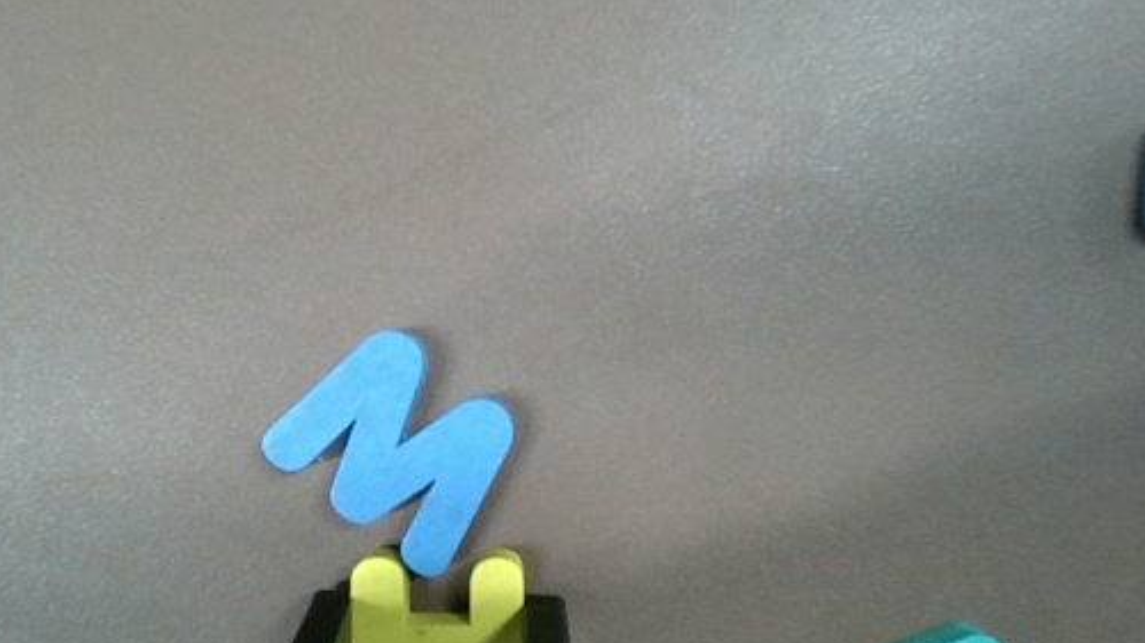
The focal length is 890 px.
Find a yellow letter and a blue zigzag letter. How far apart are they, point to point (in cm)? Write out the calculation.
Yellow letter: at (401, 641), depth: about 14.8 cm
Blue zigzag letter: at (360, 406), depth: about 15.1 cm
Offset across the image: about 4.0 cm
Depth offset = 15.1 - 14.8 = 0.3 cm
Total distance = sqrt(offset across the image^2 + depth offset^2) = sqrt(4.0^2 + 0.3^2) = 4.0 cm
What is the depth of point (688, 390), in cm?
15.7
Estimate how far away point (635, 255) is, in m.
0.157
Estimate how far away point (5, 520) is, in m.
0.159
